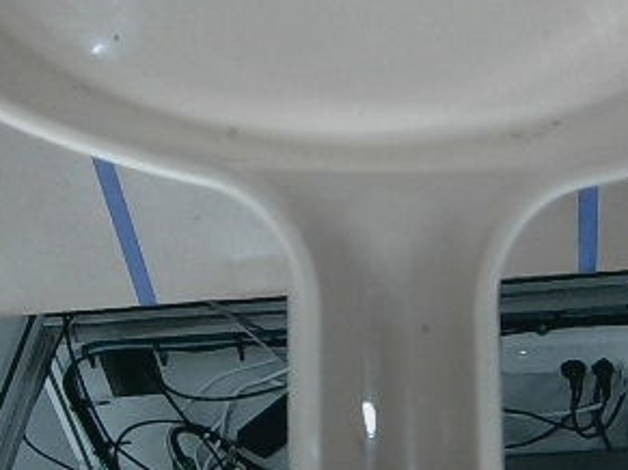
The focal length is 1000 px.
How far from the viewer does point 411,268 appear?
156mm

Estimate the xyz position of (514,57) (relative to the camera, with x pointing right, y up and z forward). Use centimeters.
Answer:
(4.3, 3.8, 21.8)

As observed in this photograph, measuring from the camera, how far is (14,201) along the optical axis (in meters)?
0.507

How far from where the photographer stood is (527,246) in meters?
0.511

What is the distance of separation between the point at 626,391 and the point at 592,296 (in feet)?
0.595

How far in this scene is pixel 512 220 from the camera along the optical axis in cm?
16.0

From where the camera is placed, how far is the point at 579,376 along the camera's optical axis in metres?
1.419

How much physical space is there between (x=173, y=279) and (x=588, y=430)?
3.605 feet

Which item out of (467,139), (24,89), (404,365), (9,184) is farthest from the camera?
(9,184)

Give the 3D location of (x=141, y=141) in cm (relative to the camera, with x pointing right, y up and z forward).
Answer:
(-3.1, 1.7, 17.9)

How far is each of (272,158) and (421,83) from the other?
4.4cm

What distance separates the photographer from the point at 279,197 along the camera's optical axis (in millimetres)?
160

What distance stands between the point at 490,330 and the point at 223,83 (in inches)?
3.65

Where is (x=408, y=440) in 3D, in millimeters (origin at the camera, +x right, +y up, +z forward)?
(14, -31, 148)

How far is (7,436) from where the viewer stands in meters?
1.293

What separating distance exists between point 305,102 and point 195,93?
2.4 centimetres

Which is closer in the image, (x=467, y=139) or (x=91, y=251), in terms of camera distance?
(x=467, y=139)

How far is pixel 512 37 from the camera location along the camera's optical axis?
0.714 feet

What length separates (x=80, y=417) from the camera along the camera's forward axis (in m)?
1.558

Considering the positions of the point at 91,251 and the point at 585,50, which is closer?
the point at 585,50

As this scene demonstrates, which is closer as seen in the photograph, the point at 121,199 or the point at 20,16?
the point at 20,16

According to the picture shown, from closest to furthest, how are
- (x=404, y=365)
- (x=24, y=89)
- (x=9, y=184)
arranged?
(x=404, y=365), (x=24, y=89), (x=9, y=184)

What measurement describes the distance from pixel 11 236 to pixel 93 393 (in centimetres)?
104.7
